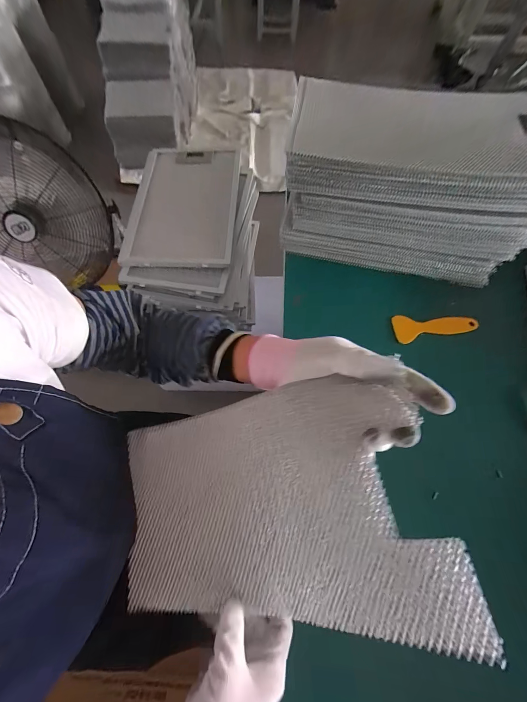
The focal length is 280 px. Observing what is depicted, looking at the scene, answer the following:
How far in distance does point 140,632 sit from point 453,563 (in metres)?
0.395

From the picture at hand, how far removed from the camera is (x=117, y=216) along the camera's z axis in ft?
3.129

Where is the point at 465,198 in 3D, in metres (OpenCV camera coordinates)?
(0.259, -0.191, 0.410)

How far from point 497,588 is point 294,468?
35.2 cm

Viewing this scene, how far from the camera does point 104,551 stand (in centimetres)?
19.5

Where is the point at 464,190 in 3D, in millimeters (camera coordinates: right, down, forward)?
(252, -196, 401)

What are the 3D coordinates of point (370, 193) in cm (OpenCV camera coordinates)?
(14.1, -20.5, 41.7)

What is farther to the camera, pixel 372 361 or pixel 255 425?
pixel 255 425

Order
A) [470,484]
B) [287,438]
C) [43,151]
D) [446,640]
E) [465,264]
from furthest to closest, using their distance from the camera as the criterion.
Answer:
1. [43,151]
2. [465,264]
3. [470,484]
4. [287,438]
5. [446,640]

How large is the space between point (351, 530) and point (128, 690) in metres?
0.882

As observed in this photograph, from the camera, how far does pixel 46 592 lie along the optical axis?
151 mm

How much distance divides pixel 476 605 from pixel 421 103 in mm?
692

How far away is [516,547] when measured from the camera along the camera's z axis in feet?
1.168

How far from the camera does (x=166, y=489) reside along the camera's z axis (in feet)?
1.020

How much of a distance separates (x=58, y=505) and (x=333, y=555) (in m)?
0.211

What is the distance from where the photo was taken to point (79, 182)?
88.4 cm

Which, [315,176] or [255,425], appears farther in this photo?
[315,176]

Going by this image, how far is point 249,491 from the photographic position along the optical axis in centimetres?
26.4

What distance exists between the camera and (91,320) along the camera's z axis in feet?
0.892

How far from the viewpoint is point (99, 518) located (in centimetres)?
20.1

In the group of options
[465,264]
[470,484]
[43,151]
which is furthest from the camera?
[43,151]

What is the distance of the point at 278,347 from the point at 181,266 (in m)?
0.363
